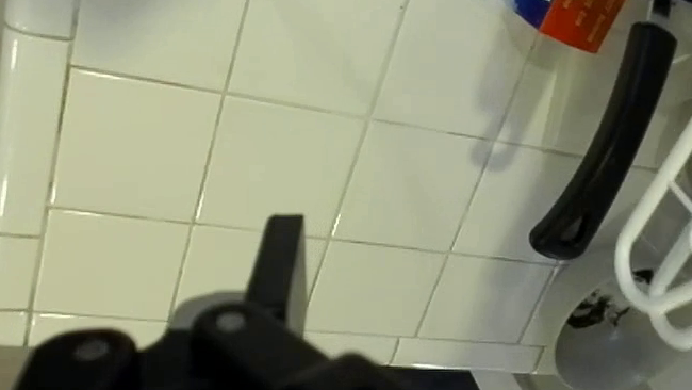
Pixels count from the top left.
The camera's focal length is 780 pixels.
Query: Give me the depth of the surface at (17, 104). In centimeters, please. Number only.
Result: 53.5
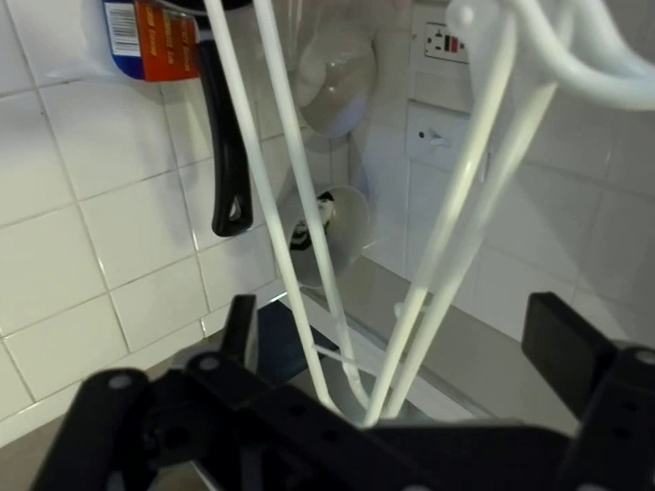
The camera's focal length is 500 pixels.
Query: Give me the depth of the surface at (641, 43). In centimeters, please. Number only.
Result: 40.6
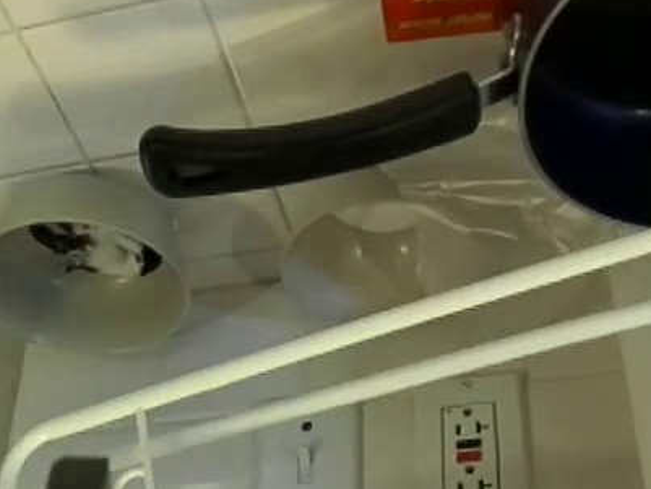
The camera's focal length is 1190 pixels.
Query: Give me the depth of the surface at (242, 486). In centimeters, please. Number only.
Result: 76.0
